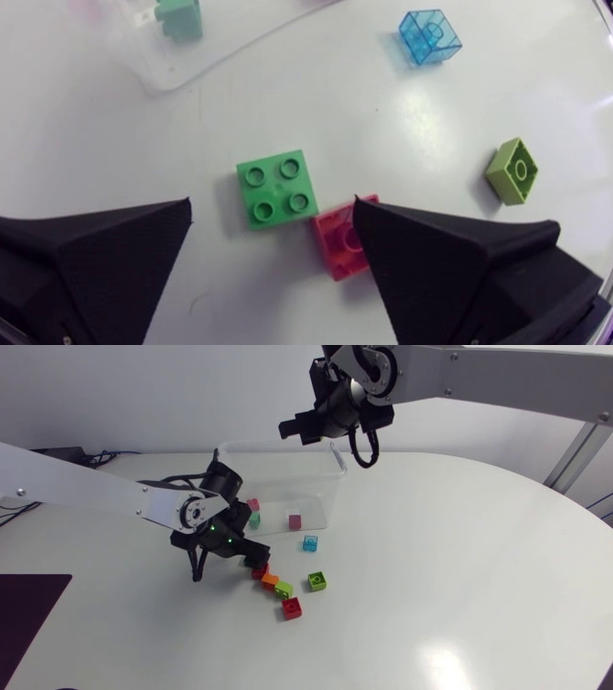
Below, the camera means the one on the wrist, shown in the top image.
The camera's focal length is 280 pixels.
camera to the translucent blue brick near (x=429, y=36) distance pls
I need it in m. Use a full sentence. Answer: The camera is separated from the translucent blue brick near (x=429, y=36) by 0.15 m.
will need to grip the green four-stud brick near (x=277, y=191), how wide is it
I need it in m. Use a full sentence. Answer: The green four-stud brick near (x=277, y=191) has a width of 0.03 m.
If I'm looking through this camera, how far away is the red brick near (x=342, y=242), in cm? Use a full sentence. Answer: The range from the camera to the red brick near (x=342, y=242) is 11 cm.
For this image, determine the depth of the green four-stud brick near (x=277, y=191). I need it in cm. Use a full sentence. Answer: The depth of the green four-stud brick near (x=277, y=191) is 12 cm.
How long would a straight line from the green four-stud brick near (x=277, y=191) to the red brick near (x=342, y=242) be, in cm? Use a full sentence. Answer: The distance from the green four-stud brick near (x=277, y=191) to the red brick near (x=342, y=242) is 4 cm.
